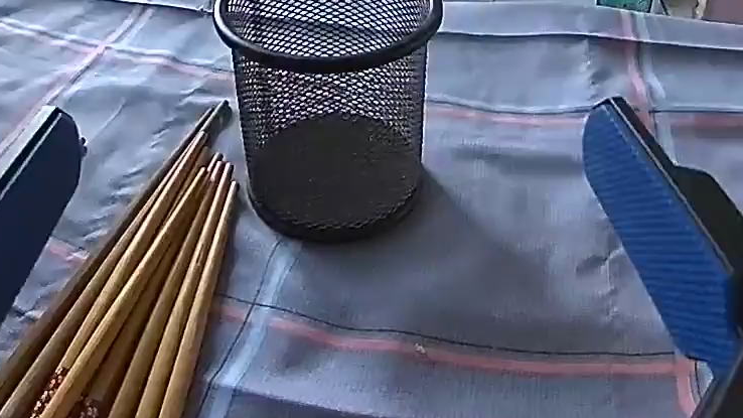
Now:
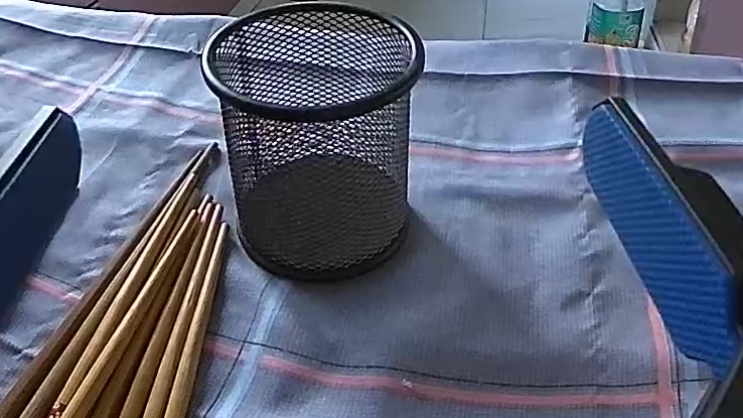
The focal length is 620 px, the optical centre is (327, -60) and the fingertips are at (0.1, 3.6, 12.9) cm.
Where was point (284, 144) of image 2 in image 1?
[296, 101]
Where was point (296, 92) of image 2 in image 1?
[309, 49]
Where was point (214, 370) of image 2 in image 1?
[222, 333]
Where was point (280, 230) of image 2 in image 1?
[291, 188]
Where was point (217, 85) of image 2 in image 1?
[230, 36]
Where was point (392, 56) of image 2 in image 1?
[407, 9]
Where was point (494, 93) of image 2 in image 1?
[510, 54]
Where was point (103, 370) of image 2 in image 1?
[107, 333]
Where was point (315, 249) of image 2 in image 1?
[327, 208]
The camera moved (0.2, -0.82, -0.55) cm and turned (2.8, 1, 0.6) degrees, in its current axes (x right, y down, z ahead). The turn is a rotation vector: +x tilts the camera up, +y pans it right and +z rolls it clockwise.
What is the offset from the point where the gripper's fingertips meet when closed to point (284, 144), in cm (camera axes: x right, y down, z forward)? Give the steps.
Same point in image 1: (296, 101)
Lens distortion: too large to triangulate
Depth by eye ≈ 21.9 cm
Right of the camera ≈ -1.6 cm
Down from the camera ≈ 7.5 cm
Offset = (right, down, depth) - fingertips = (-1.6, 7.5, 21.9) - (0.1, 3.6, 12.9) = (-1.7, 3.9, 9.0) cm
Would closing now pinch that exact spot? no
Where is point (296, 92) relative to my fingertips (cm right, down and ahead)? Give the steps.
Same point in image 1: (309, 49)
Lens distortion: too large to triangulate
Depth by eye ≈ 24.5 cm
Right of the camera = (x - centre x) * depth / focal length = (296 - 327) * 24.5 / 620 = -1.2 cm
Down from the camera = (y - centre y) * depth / focal length = (92 - (-60)) * 24.5 / 620 = 6.0 cm
Offset = (right, down, depth) - fingertips = (-1.2, 6.0, 24.5) - (0.1, 3.6, 12.9) = (-1.3, 2.4, 11.6) cm
Would closing now pinch that exact spot? no
